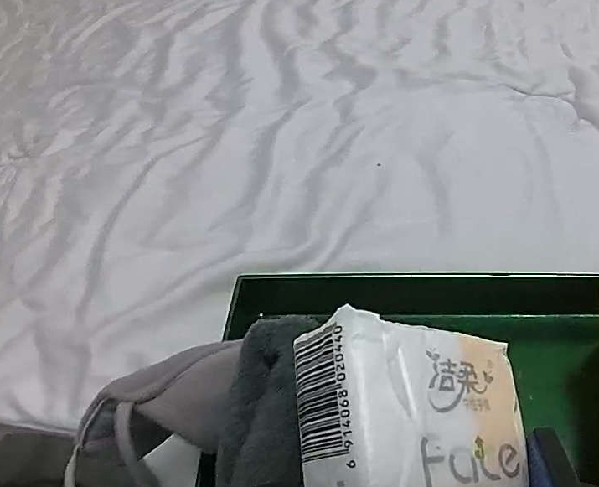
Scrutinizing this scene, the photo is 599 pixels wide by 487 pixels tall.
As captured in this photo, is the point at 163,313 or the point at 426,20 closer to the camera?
the point at 163,313

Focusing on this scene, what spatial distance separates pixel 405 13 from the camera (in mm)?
535

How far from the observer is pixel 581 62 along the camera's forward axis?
1.429 ft

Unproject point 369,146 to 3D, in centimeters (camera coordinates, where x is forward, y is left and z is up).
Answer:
(36.7, -4.8, 7.0)

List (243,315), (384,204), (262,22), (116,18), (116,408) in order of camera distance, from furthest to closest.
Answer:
(116,18) > (262,22) > (384,204) > (243,315) > (116,408)

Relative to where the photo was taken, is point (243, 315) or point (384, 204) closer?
point (243, 315)

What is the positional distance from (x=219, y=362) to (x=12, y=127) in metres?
0.50

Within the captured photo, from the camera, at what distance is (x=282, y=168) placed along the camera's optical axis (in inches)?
14.21

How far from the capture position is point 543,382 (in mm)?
228

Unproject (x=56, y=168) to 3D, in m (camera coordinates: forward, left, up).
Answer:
(0.437, 0.225, 0.073)

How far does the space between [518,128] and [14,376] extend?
1.295 ft

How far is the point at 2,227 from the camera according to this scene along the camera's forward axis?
398 millimetres

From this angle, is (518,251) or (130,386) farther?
(518,251)

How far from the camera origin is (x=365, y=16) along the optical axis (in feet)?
1.77

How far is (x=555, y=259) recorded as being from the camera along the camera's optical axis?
27.4cm

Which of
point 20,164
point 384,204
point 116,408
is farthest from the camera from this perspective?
point 20,164

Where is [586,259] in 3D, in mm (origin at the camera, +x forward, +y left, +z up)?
(270, -166, -6)

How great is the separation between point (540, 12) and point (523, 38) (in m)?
0.09

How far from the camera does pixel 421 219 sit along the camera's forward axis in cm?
31.1

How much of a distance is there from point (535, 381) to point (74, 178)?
38.1 cm

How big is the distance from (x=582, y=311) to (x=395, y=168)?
15.8 cm

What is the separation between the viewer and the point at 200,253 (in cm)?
31.5

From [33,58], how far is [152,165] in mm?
446
